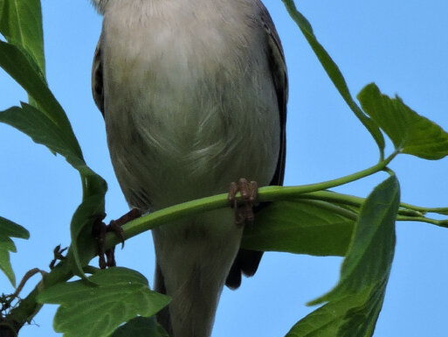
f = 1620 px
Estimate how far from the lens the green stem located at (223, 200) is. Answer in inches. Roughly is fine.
14 inches
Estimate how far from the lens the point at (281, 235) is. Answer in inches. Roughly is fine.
16 inches
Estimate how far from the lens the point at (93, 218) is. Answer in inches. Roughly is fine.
15 inches
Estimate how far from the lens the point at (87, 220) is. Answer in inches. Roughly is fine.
15 inches
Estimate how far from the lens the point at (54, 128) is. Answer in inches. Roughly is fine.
15 inches
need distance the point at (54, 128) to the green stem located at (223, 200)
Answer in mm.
44 millimetres
